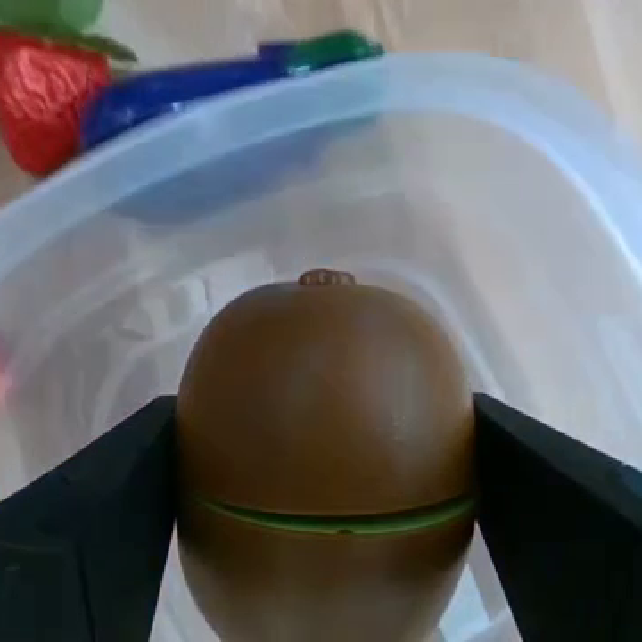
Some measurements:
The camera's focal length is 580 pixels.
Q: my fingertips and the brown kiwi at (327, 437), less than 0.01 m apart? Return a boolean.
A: false
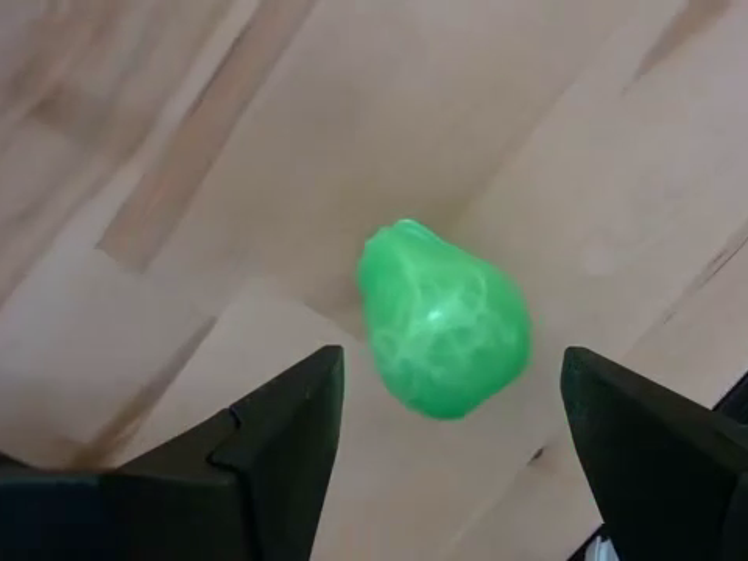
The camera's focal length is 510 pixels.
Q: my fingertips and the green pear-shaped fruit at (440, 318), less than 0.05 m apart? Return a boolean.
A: true
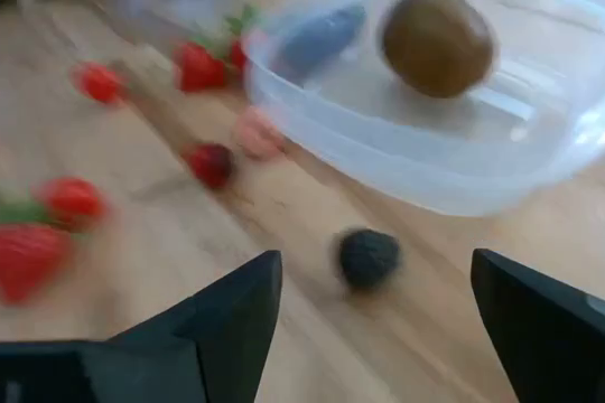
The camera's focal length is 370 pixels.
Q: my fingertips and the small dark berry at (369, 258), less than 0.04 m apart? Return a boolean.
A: true
